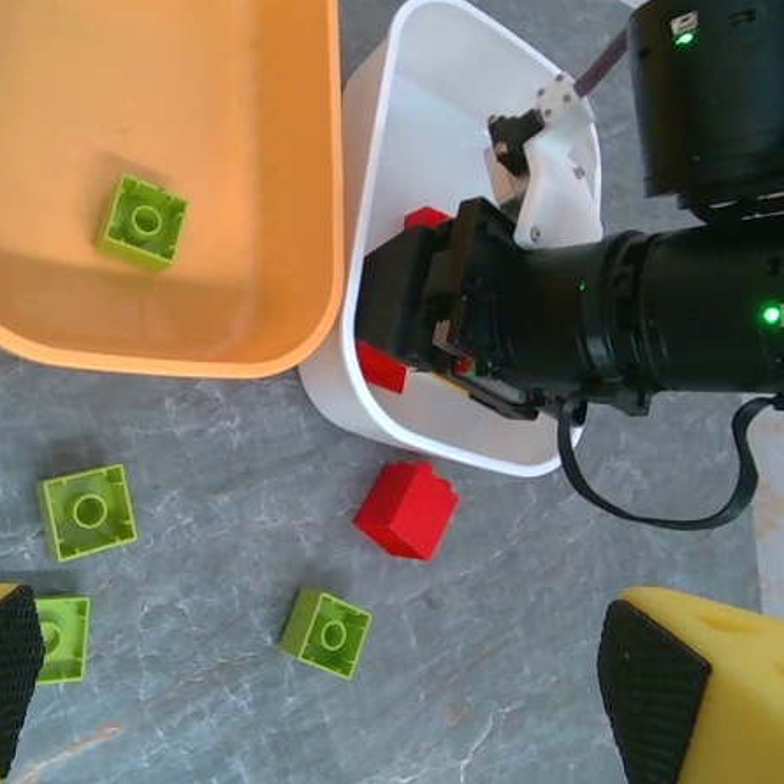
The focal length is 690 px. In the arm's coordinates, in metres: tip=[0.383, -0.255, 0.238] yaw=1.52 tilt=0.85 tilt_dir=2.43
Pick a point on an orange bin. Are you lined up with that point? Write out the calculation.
Orange bin: pixel (285, 169)
Where the gripper would land if it went straight down: (9, 538)
Error right in the picture ≈ 0.112 m
Error up in the picture ≈ 0.173 m
Picture right, in the arm's axes = (cos(yaw), sin(yaw)) = (cos(1.52), sin(1.52)) = (0.051, 0.999)
Picture up, in the arm's axes = (-sin(yaw), cos(yaw)) = (-0.999, 0.051)
Move = error right * picture right + error up * picture up = 0.112 * (0.051, 0.999) + 0.173 * (-0.999, 0.051) = (-0.167, 0.121) m
Target = tip + move = (0.383, -0.255) + (-0.167, 0.121) = (0.216, -0.134) m
Length of the move = sqrt((-0.167)^2 + 0.121^2) = 0.206 m
Lined up (within 0.02 m)? 0.206 >= 0.02, so no
